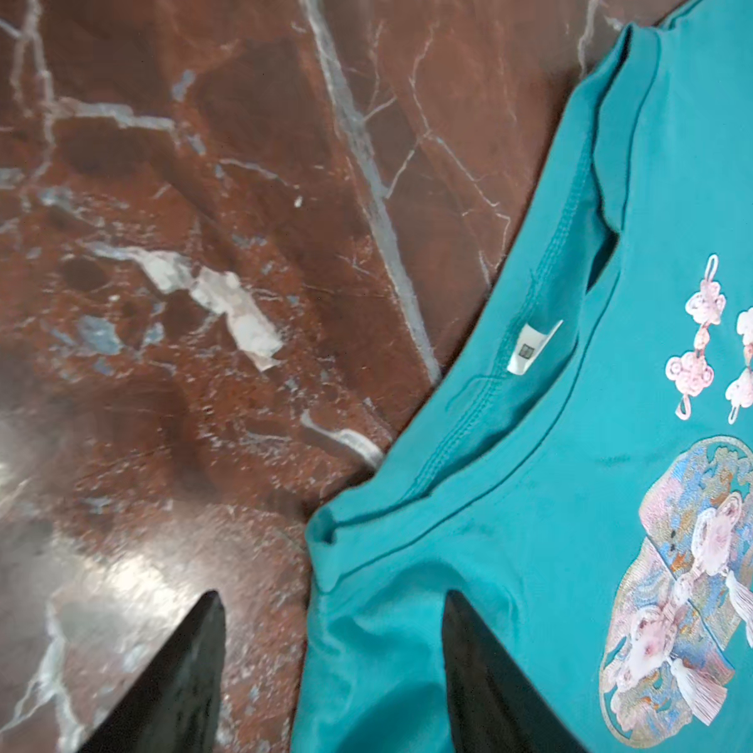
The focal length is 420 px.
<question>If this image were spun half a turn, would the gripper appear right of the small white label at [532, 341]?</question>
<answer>yes</answer>
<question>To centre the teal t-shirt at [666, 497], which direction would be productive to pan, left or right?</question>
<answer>right</answer>
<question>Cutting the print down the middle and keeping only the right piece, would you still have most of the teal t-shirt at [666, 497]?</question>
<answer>yes</answer>
